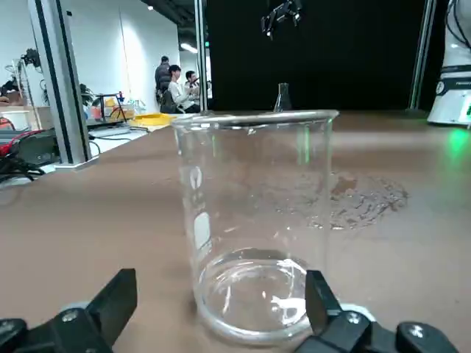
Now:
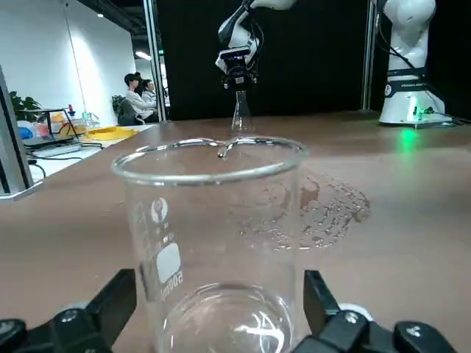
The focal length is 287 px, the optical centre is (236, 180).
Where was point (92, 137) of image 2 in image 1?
[139, 122]
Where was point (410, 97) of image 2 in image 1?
[464, 96]
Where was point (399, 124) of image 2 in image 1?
[450, 124]
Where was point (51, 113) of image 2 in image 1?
[105, 98]
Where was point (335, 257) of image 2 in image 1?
[368, 237]
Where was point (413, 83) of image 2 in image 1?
[469, 81]
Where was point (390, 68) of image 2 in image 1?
[446, 64]
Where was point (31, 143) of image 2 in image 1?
[86, 124]
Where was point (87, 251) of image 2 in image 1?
[140, 215]
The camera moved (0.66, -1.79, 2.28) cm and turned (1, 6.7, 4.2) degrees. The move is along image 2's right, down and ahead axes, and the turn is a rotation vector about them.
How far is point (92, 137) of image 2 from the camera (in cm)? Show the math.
Match in image 1: (139, 122)
Lens distortion: small
Corrected for the turn = (139, 122) rotated by (-1, -6.7, -4.2) degrees = (96, 133)
Shift in x = 96 − 92 = 4 px, too small to triangulate
Estimated depth ≈ 112.4 cm
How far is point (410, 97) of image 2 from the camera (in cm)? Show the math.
Match in image 1: (464, 96)
Lens distortion: small
Corrected for the turn = (464, 96) rotated by (-1, -6.7, -4.2) degrees = (407, 94)
Shift in x = 407 − 410 = -3 px, too small to triangulate
Estimated depth ≈ 92.7 cm
